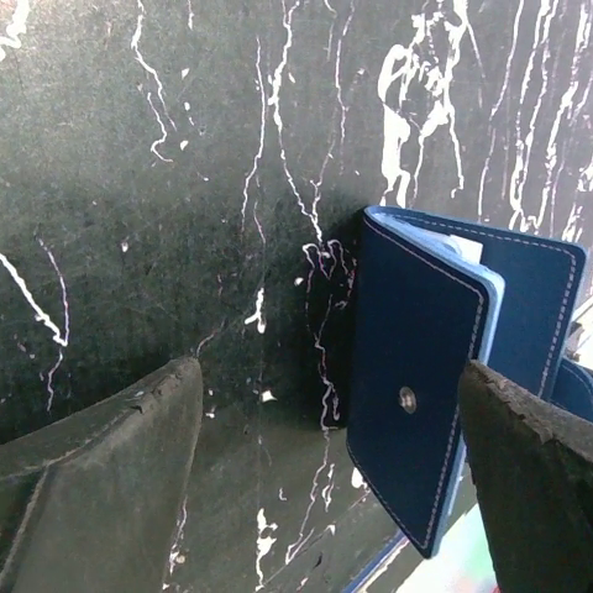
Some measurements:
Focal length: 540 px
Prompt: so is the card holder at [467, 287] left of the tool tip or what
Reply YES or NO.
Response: NO

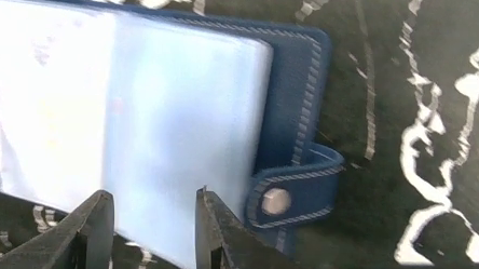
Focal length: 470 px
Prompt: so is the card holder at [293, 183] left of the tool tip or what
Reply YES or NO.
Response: NO

